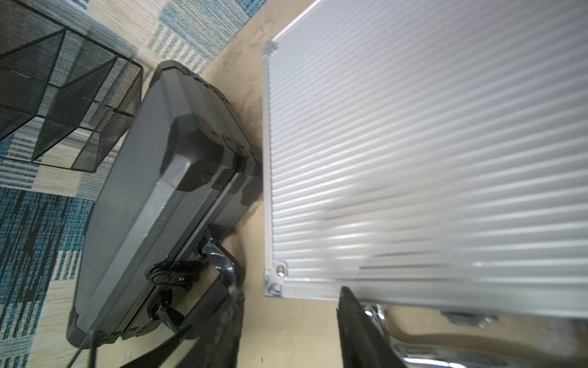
(1) What's the distance from my viewpoint to the point at 522,188? No need to be exact. Write numbers in words.
Solution: seventy-eight millimetres
(2) What's the depth to the point at 522,160? No need to be exact. Write numbers in words.
Solution: seventy-nine millimetres
(3) Tell me the distance between the point at 505,128 and the point at 525,266. No need to be exact. Write numbers in words.
Solution: fifty millimetres
(4) Tell me the distance between the point at 522,188 and the point at 104,38. No need to be exact. Write numbers in words.
Solution: six hundred twenty-four millimetres
(5) Please verify whether the lens is less than 70 millimetres from the point at 498,78.
Solution: nope
